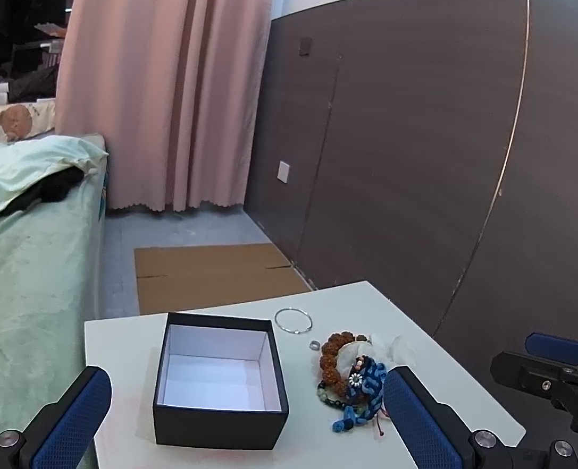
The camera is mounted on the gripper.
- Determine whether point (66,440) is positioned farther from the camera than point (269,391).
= No
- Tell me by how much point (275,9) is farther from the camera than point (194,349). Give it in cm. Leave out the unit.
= 123.9
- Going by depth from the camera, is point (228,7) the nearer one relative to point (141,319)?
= No
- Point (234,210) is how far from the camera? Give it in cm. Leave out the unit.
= 197.1
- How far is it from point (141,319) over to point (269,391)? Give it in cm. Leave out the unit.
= 18.5
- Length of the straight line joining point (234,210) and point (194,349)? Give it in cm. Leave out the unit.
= 169.5
